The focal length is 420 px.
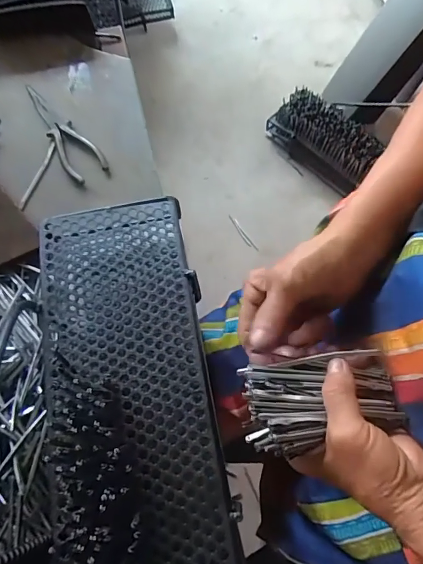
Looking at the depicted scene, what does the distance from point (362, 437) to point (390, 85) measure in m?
1.048

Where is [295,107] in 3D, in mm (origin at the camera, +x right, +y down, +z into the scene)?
(218, -452, 1088)

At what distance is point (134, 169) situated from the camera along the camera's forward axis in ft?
1.793

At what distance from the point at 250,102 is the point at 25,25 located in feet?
2.447

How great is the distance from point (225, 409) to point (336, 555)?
17.4 cm

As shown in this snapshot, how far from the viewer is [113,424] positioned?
0.367m

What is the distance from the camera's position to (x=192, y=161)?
115.0cm

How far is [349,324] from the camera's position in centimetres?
35.2

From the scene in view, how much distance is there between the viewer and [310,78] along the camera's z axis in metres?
1.263

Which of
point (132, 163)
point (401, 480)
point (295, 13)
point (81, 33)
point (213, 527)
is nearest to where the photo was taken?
point (401, 480)

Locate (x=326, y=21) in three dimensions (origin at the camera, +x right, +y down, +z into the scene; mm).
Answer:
(375, -849, 1369)

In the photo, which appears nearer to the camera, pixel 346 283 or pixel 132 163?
pixel 346 283

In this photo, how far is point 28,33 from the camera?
0.626 m

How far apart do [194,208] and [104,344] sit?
2.473 ft

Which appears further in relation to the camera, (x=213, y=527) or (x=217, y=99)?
(x=217, y=99)

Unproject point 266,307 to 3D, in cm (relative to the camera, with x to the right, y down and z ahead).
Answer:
(4.0, 1.9, 31.0)

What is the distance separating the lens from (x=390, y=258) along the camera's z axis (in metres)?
0.342

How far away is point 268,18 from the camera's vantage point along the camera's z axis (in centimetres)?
134.9

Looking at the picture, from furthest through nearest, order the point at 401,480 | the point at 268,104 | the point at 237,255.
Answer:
1. the point at 268,104
2. the point at 237,255
3. the point at 401,480

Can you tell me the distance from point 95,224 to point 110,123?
21.0 cm

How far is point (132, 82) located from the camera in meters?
0.610

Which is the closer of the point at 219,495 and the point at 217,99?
the point at 219,495

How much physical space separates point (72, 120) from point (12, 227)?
173 millimetres
